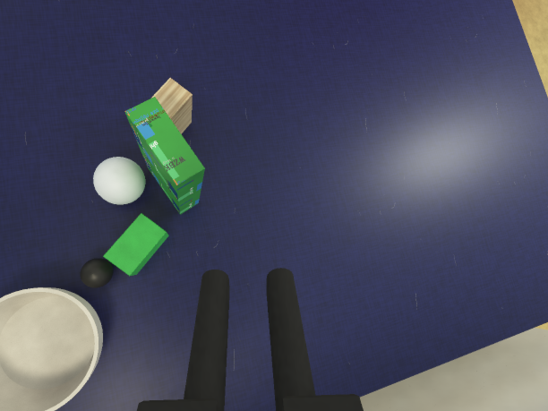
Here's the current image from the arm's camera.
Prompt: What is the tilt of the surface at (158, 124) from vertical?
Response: About 90°

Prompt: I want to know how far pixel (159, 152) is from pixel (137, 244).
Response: About 15 cm

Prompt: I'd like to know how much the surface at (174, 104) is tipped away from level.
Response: About 1°

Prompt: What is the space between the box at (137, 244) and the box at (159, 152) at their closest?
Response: About 4 cm

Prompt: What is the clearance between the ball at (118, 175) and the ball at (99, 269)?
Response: About 8 cm

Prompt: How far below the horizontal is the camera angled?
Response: About 70°

